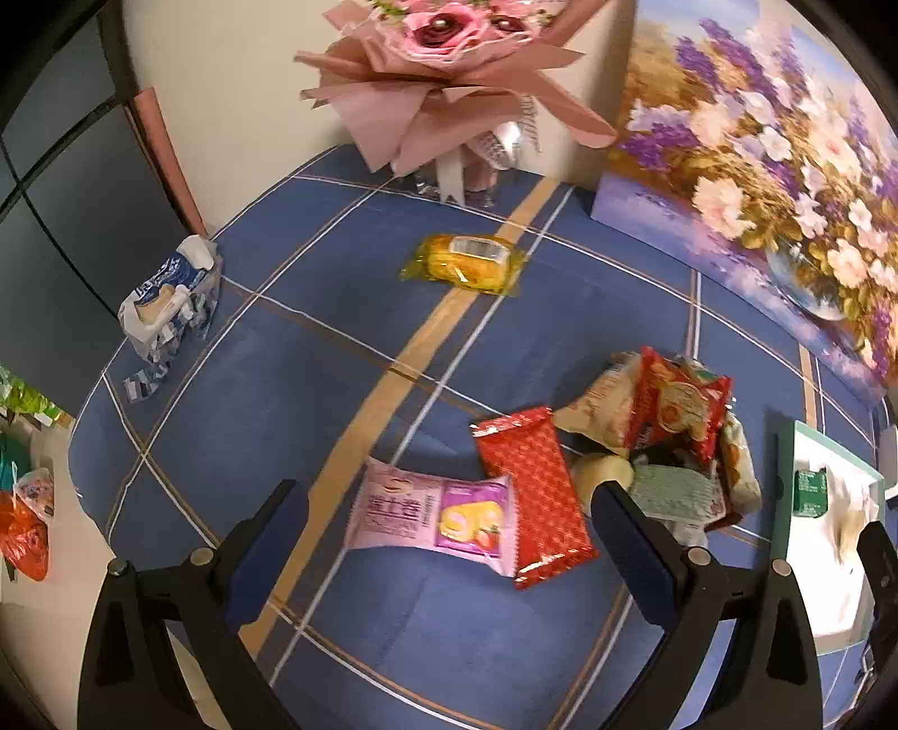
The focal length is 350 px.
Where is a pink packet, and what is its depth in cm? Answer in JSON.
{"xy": [400, 508], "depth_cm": 19.3}
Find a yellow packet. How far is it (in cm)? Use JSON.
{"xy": [488, 264], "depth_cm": 28.2}
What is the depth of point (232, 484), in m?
0.233
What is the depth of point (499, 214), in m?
0.379
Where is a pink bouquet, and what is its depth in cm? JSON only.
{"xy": [403, 115], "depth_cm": 25.1}
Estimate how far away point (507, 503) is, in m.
0.202
